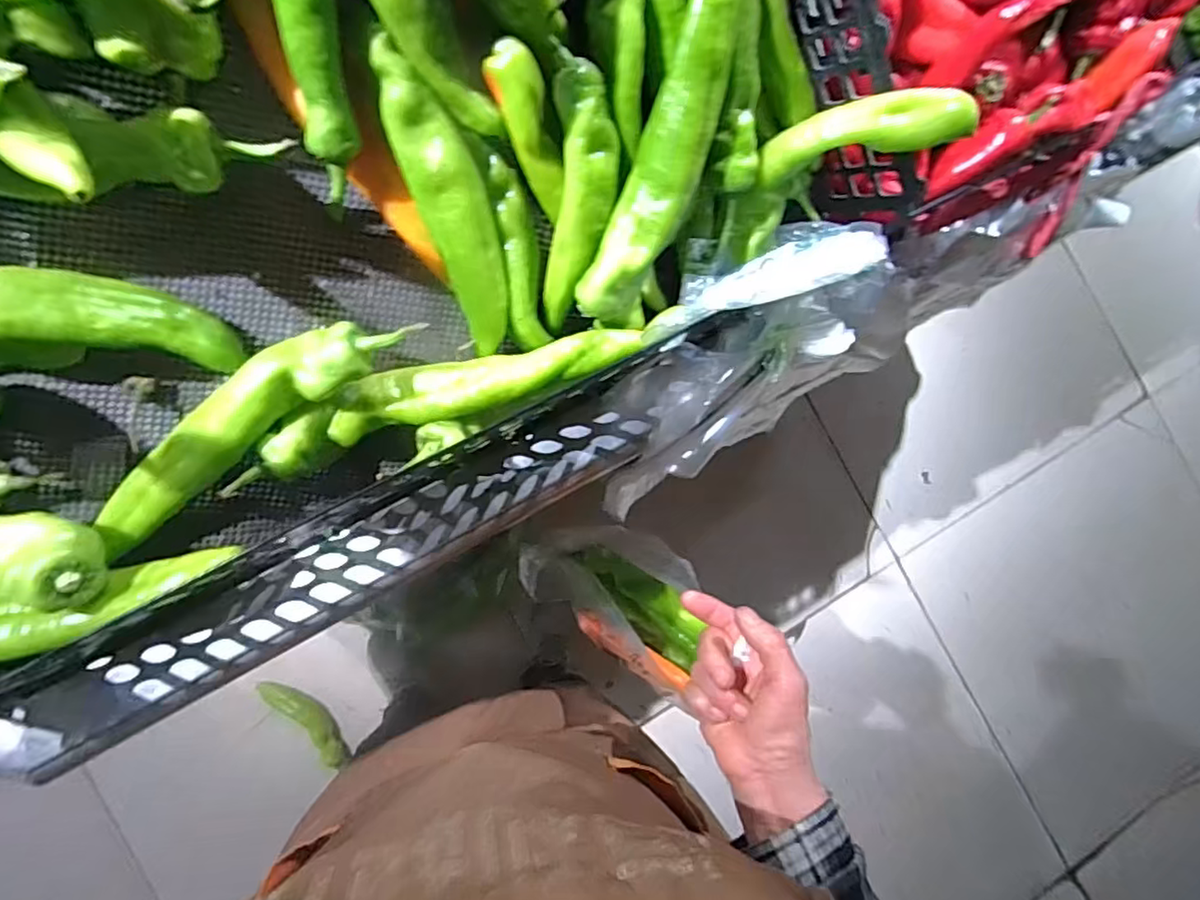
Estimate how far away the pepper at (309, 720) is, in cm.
120.3
